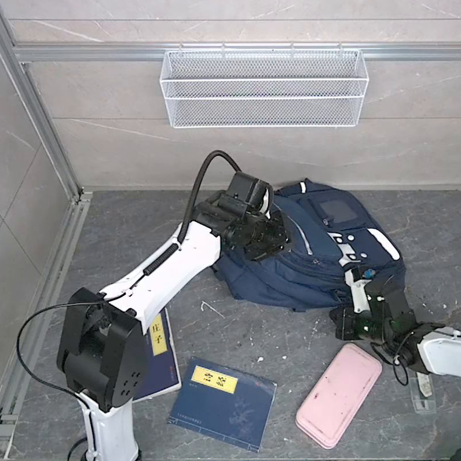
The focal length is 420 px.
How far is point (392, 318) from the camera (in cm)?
72.2
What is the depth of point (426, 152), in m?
1.18
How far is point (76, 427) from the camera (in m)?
0.82
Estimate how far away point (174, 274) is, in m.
0.55
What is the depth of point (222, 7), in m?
0.88
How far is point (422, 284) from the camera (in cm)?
103.1
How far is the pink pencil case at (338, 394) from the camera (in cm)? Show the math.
True size ≈ 9.6 cm
Endpoints: (316, 381), (359, 408)
Size in pixels = √((359 - 316)² + (408 - 381)²) = 51 px
Depth = focal length · true size / size in pixels = 420 · 9.6 / 51 = 79.1 cm
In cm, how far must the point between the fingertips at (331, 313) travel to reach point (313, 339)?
7.1
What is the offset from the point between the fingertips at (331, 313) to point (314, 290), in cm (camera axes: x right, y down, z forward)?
-4.4, -5.7, -4.7
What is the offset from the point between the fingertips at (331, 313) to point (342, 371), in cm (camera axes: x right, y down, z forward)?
1.0, 10.5, -6.9
